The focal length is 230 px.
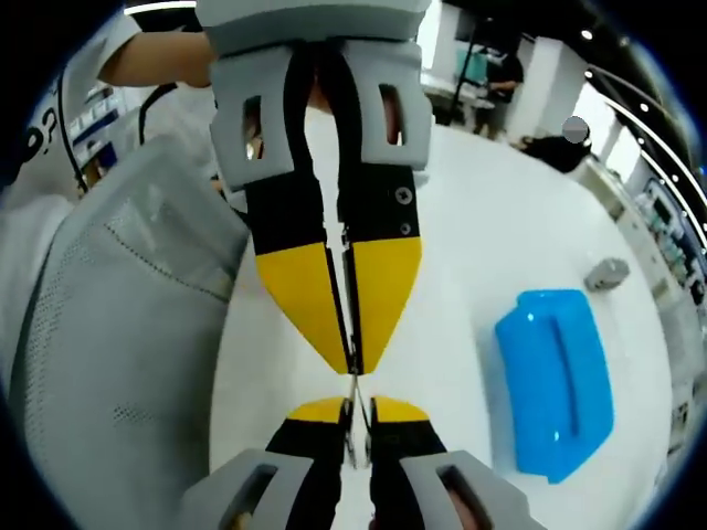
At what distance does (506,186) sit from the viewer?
0.368 metres

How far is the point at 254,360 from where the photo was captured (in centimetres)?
16.6

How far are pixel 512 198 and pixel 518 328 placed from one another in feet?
1.005

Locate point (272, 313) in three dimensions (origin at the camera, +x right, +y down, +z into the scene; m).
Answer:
(-0.073, 0.028, 0.191)

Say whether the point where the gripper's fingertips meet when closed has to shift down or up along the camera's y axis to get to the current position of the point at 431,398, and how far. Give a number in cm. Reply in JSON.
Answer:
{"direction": "down", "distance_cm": 3.1}

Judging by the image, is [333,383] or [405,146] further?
[333,383]

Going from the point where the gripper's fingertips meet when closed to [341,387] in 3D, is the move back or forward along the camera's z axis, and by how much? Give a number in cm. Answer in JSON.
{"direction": "forward", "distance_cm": 3.7}

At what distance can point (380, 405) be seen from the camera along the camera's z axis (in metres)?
0.091

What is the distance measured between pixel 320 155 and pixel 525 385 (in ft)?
1.374

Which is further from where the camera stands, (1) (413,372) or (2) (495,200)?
(2) (495,200)

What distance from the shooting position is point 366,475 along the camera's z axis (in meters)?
0.125

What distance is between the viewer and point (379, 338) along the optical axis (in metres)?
0.077

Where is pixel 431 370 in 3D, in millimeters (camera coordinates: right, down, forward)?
(61, 74, 174)

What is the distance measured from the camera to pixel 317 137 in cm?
39.7

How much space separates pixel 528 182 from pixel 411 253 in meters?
0.564

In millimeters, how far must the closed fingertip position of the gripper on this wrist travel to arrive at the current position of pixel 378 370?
49

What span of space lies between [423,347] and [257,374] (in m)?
0.137

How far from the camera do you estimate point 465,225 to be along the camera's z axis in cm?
27.8

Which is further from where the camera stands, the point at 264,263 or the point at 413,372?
the point at 413,372

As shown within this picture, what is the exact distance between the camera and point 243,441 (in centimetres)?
12.9

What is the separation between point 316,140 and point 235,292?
0.341 m

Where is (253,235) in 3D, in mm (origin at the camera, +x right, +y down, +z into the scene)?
(-31, -14, 65)

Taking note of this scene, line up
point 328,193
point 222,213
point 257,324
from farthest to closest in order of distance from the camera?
point 328,193 → point 222,213 → point 257,324

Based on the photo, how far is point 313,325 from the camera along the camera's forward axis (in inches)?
2.87

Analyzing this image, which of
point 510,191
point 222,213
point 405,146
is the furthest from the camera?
point 510,191

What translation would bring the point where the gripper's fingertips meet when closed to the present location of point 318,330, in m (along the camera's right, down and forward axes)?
(-0.016, -0.045, -0.052)

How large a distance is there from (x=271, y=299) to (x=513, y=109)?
387.4cm
